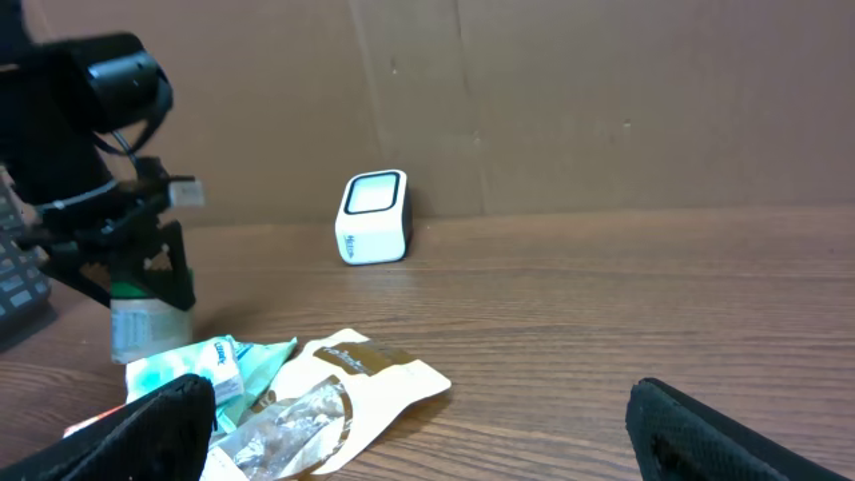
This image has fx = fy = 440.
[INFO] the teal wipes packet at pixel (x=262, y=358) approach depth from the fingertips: 238 millimeters
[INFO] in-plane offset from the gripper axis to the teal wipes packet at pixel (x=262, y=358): Left by 147 millimeters and down by 190 millimeters
